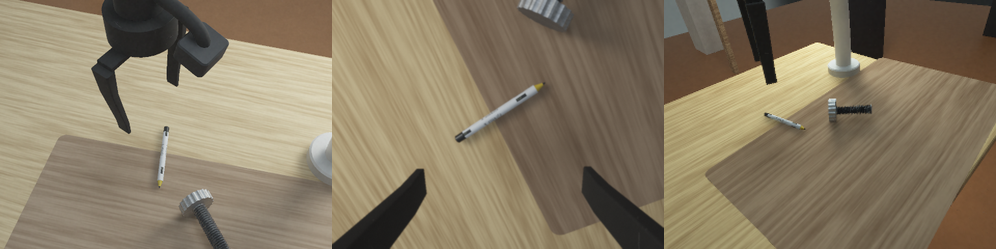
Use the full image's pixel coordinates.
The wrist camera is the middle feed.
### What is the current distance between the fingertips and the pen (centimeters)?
12 centimeters.

